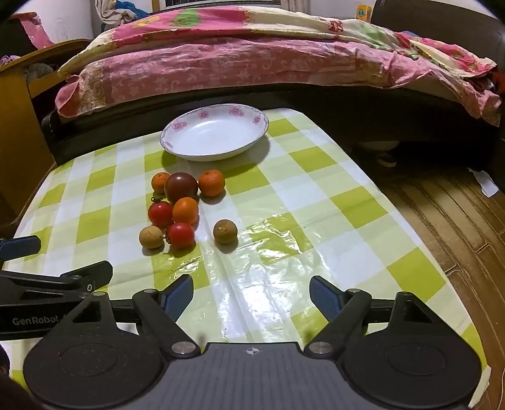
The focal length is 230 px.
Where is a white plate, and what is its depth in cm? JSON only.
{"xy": [176, 126], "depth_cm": 38.7}
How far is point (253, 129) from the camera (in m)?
0.38
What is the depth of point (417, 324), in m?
0.06
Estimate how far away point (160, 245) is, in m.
0.24
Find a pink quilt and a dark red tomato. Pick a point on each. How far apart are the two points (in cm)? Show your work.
Pink quilt: at (236, 63), depth ≈ 37.9 cm
Dark red tomato: at (181, 187), depth ≈ 26.7 cm
Offset across the image ≈ 27.4 cm
Depth offset = 37.9 − 26.7 = 11.2 cm
Total distance = √(offset across the image² + depth offset²) = √(27.4² + 11.2²) = 29.6 cm
